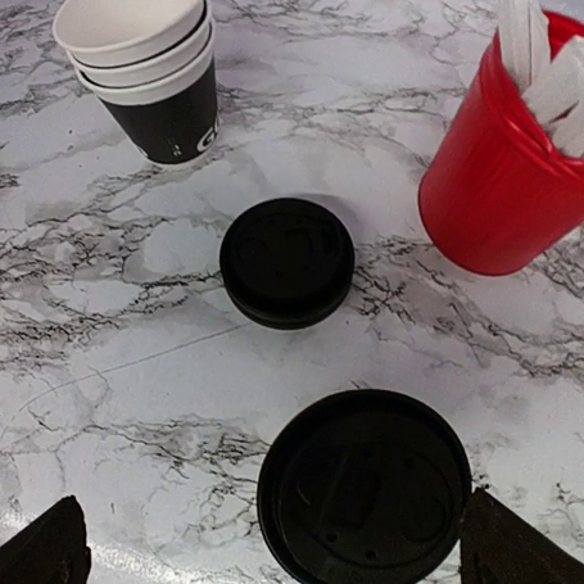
Q: If this photo were placed immediately to the left of another photo, would the red cup near (501, 193) be closer to the join than to this photo's outer edge?
A: Yes
Q: If the image is turned a quarter turn clockwise, does the red cup near (501, 193) end up higher or lower than the small black paper cup near (167, 116)?
A: Lower
Q: Sliding the small black paper cup near (167, 116) straight sideways out of the frame, which way is the shorter trip, left or right?
A: Left
